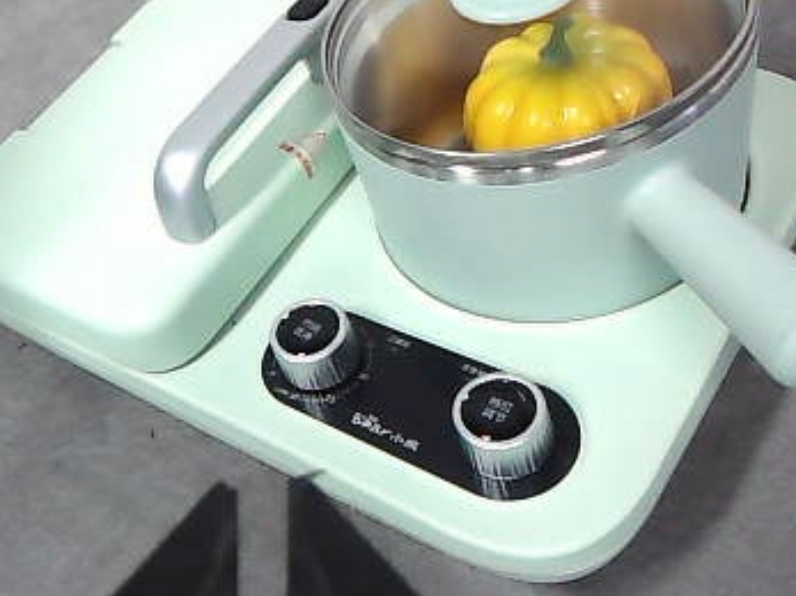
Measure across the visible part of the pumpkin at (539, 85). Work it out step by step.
Real size ≈ 7.8 cm
Edges: (462, 105), (660, 55)
Size in the image = sqrt((660 - 462)^2 + (105 - 55)^2) = 204 px
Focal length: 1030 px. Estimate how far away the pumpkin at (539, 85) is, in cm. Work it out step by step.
Distance = focal length * real size / size in the image = 1030 * 7.8 / 204 = 39.4 cm
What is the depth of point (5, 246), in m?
0.48
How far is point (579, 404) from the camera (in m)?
0.37
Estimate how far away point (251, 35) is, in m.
0.52
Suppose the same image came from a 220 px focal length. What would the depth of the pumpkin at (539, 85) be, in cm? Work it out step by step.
Distance = focal length * real size / size in the image = 220 * 7.8 / 204 = 8.4 cm
